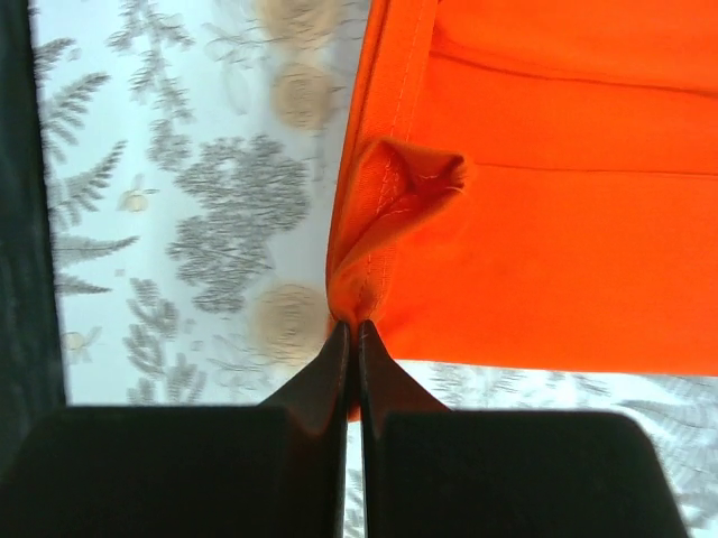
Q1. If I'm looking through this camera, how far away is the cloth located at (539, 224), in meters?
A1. The depth is 0.20 m.

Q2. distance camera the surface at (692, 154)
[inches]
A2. The camera is 8 in from the surface at (692, 154).

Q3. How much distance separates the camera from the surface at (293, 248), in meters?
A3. I'd say 0.21 m.

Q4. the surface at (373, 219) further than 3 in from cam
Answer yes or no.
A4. yes

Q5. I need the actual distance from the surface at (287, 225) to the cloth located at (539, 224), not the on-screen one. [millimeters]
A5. It comes to 116 mm.

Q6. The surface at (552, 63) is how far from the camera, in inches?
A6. The depth is 7 in.

